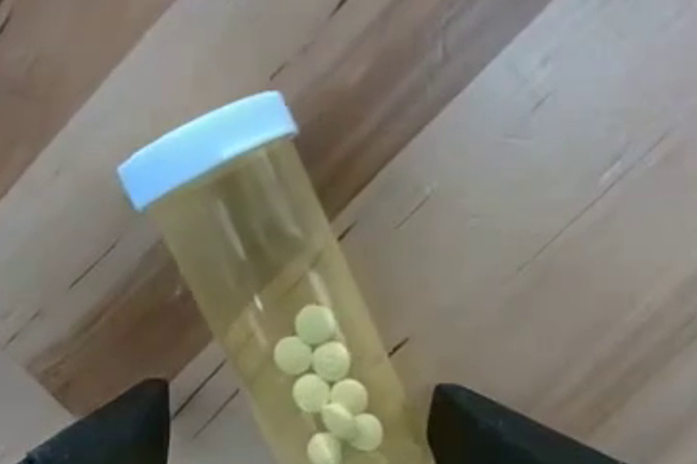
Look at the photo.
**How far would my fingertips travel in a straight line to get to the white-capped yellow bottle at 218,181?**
approximately 0.043 m

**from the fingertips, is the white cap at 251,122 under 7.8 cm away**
yes

